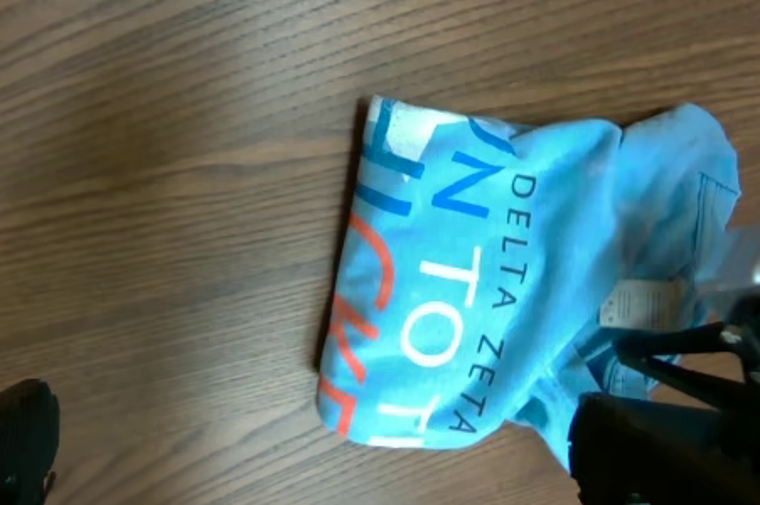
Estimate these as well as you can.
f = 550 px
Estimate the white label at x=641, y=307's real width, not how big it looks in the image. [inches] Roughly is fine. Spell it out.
one inch
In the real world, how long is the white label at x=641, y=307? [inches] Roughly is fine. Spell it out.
two inches
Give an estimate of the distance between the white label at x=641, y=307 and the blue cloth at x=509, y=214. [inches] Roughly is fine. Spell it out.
four inches
